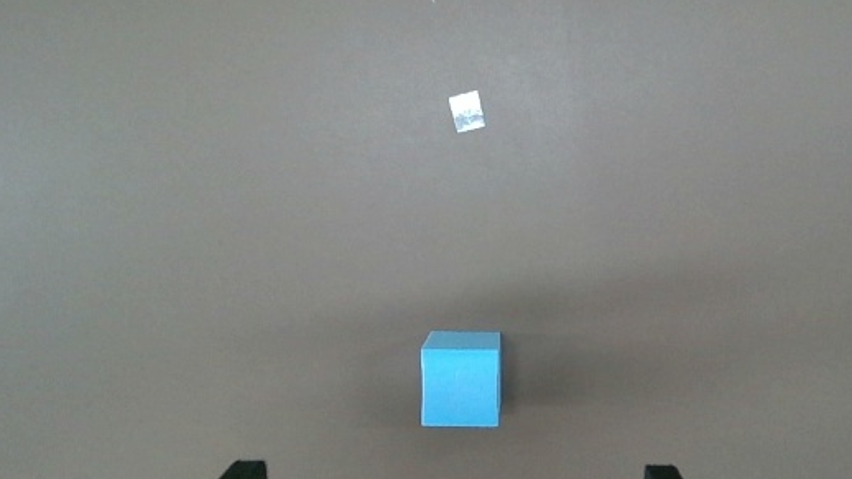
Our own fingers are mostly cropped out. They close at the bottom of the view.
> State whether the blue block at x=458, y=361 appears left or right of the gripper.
left
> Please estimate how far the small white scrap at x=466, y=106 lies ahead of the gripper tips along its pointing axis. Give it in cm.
37.5
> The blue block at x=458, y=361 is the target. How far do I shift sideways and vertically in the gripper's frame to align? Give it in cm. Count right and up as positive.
-2.1, -6.1
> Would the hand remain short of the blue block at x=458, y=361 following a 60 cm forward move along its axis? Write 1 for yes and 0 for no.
0
